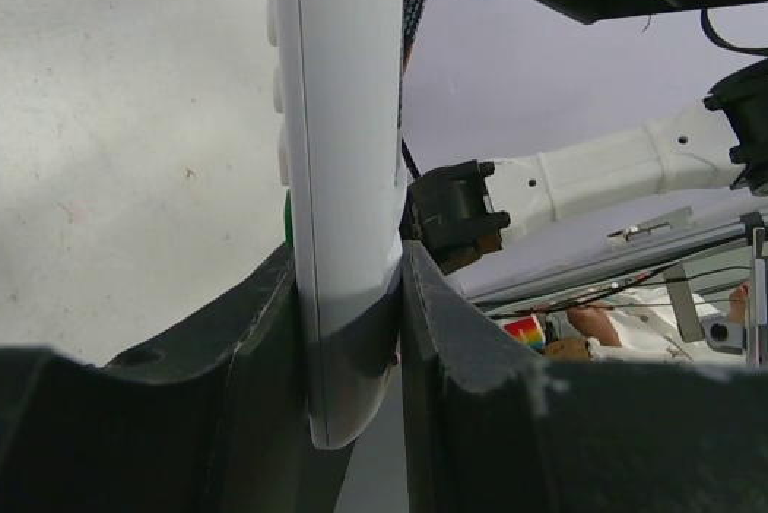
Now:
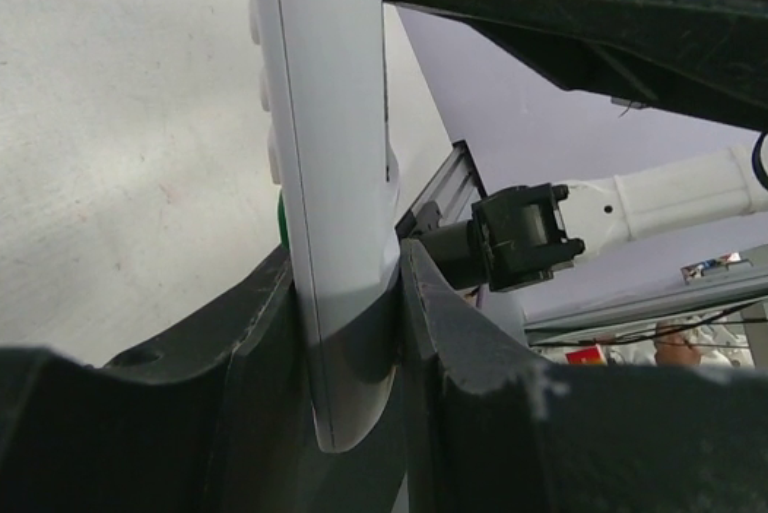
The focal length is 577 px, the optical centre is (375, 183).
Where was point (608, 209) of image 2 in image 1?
[532, 183]
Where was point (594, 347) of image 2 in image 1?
[530, 316]
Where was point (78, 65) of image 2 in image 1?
out of view
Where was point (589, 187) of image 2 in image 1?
[514, 163]
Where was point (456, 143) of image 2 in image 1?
hidden
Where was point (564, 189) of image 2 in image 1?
[490, 165]
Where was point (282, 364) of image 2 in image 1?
on the gripper
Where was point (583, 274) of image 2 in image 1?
[516, 246]
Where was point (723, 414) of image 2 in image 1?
on the gripper
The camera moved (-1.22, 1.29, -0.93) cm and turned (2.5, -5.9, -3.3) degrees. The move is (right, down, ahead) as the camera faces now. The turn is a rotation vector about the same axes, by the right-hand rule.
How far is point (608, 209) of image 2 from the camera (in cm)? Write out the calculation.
Match in image 1: (532, 183)
Lens distortion: small
Corrected for the turn = (532, 183) rotated by (-2.5, 5.9, 3.3) degrees = (597, 220)
Disparity in x = 597 - 608 = -11 px
Pixels from centre = 597 - 375 = 222 px
Depth = (focal length * move right - pixels from centre * move ahead) / disparity = (577 * (-1.22) - 222 * (-0.93)) / (-11) = (-703.94 - (-206.46)) / (-11) = -497.48 / (-11) = 45.2 cm
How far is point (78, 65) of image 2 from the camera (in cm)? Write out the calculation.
Match in image 1: out of view, so can't triangulate
Estimated depth ~ 27.6 cm
